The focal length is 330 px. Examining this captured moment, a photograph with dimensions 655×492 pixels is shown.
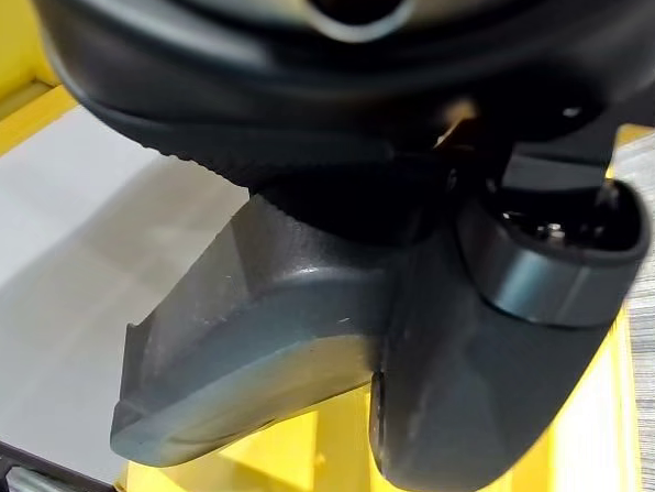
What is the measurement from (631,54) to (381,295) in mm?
62

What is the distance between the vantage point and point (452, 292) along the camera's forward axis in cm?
6.4

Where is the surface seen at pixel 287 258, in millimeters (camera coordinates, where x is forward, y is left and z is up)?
(85, 10, -3)

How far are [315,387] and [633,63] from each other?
10.9 centimetres

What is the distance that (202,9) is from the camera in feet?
0.156

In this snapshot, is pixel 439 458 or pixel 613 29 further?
pixel 439 458

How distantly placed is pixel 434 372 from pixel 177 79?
7.1 cm

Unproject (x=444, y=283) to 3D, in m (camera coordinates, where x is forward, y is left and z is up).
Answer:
(0.066, -0.024, -0.008)

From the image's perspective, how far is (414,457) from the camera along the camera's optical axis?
3.17 inches

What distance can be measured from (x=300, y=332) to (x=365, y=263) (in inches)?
1.04

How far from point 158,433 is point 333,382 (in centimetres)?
8.4

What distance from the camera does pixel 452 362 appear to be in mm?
66

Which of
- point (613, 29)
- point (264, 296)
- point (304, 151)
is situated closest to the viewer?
point (613, 29)

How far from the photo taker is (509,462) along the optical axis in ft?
0.250

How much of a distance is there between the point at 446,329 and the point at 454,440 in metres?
0.031

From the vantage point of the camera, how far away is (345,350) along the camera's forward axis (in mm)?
92

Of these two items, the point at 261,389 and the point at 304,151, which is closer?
the point at 304,151

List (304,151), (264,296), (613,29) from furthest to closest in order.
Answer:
(264,296)
(304,151)
(613,29)

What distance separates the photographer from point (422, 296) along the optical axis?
0.072m

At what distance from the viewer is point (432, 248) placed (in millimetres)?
70

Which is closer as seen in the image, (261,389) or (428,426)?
(428,426)

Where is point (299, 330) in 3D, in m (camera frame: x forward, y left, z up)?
(0.089, 0.007, -0.023)

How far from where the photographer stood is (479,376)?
6.5cm
